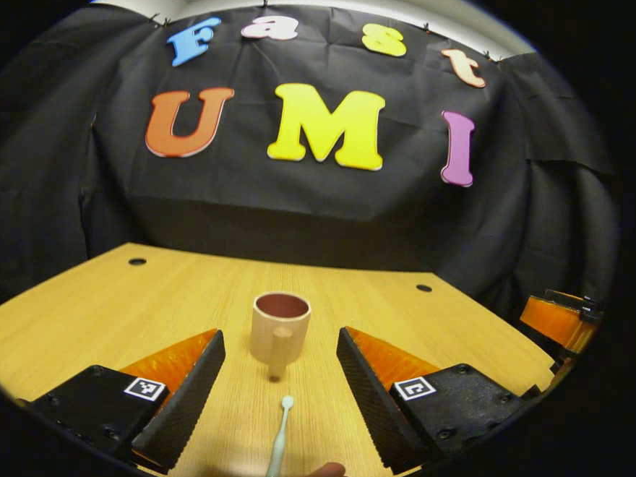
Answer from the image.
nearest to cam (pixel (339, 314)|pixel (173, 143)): pixel (339, 314)
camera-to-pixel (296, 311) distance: 11.6 inches
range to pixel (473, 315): 17.2 inches
